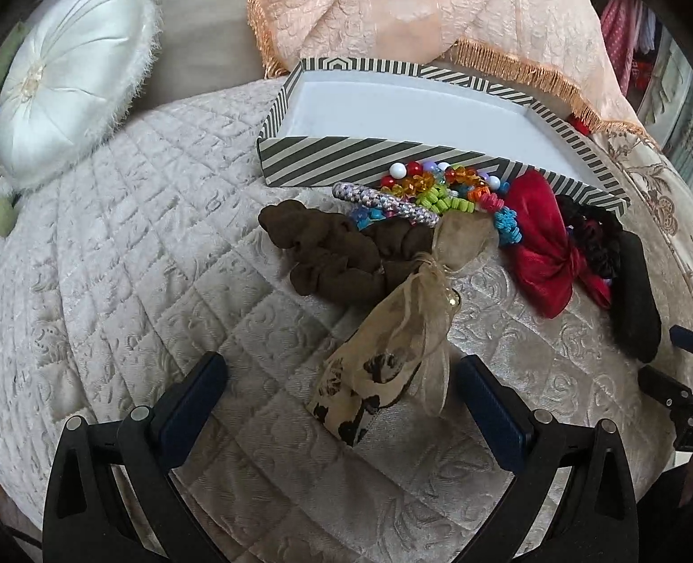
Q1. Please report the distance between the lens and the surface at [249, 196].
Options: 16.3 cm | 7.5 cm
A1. 16.3 cm

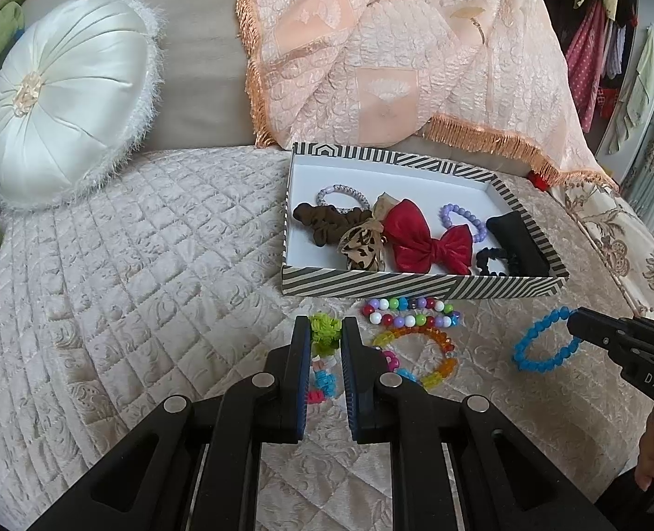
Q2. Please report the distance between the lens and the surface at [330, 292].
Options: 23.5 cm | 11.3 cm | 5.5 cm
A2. 23.5 cm

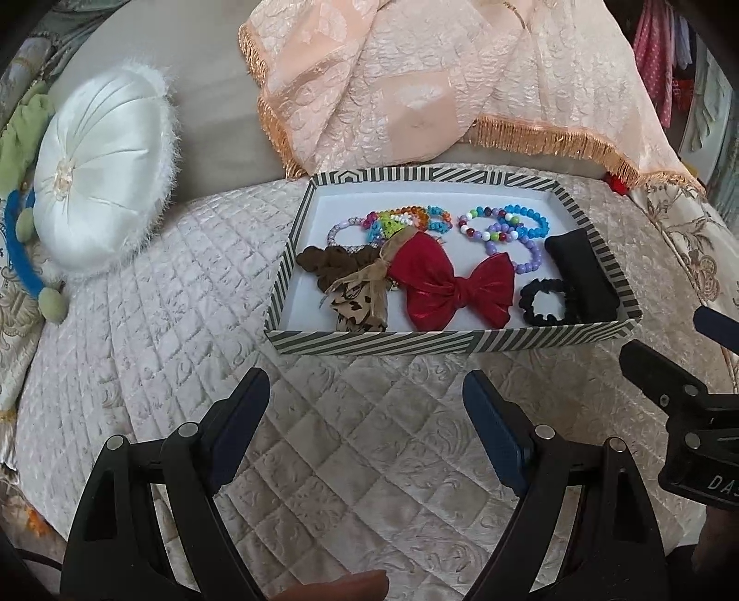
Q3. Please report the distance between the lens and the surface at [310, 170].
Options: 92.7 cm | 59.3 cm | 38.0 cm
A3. 38.0 cm

